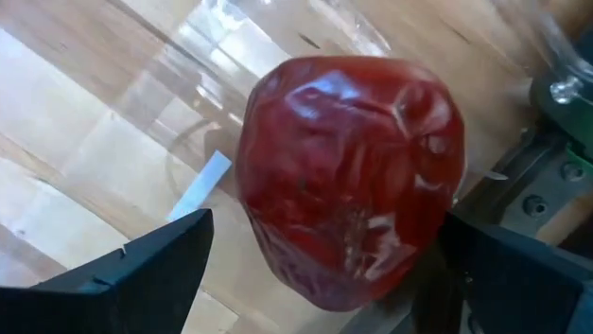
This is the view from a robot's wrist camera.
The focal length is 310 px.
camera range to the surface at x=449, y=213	10.2 cm
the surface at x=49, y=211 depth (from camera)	15.6 cm
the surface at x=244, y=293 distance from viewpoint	16.1 cm
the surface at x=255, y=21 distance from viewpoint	13.6 cm
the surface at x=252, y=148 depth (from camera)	9.4 cm
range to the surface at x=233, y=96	14.2 cm
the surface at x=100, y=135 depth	14.8 cm
